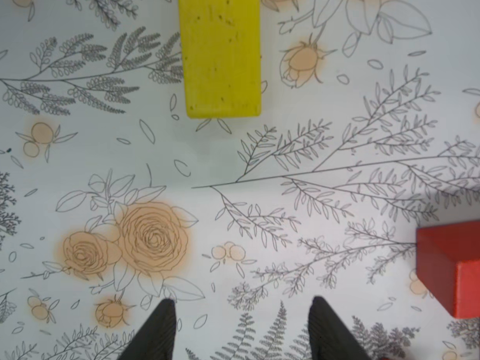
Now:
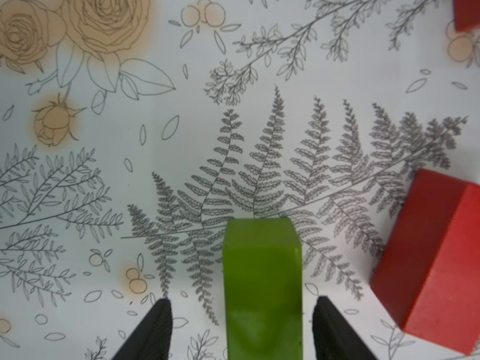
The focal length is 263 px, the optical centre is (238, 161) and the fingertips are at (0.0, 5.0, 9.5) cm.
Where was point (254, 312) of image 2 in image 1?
out of view
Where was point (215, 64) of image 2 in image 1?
[236, 284]
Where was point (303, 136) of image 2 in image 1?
[300, 332]
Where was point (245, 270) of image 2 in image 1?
out of view
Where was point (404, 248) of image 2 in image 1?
out of view
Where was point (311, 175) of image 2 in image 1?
[304, 356]
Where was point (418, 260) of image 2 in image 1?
out of view
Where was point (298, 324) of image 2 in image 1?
out of view
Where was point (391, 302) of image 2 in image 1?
out of view
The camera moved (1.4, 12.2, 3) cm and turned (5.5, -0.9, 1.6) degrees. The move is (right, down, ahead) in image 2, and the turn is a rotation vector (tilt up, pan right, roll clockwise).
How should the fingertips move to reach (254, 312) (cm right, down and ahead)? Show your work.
Match in image 1: out of view, so can't triangulate
Estimated depth ≈ 9.5 cm
Right of the camera ≈ 0.6 cm
Down from the camera ≈ 5.1 cm
Offset = (right, down, depth) - fingertips = (0.6, 5.1, 9.5) - (0.0, 5.0, 9.5) = (0.6, 0.1, 0.0) cm
Between the fingers? yes
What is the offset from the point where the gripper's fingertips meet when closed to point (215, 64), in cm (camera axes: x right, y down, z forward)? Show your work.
Match in image 1: (236, 284)
Lens distortion: small
Corrected for the turn = (236, 284) rotated by (-5.5, 0.9, -1.6) degrees = (244, 316)
Disparity in y = 316 - 64 = 252 px
Pixels from centre = 316 - 161 = 155 px
Depth = (focal length · move down - pixels from centre · move ahead) / disparity = (263 · 12.2 - 155 · 3) / 252 = (3208.6 - 465) / 252 = 2743.6 / 252 = 10.9 cm
Right of the camera ≈ -1.0 cm
Down from the camera ≈ -3.8 cm
Offset = (right, down, depth) - fingertips = (-1.0, -3.8, 10.9) - (0.0, 5.0, 9.5) = (-1.0, -8.8, 1.4) cm
Between the fingers? no
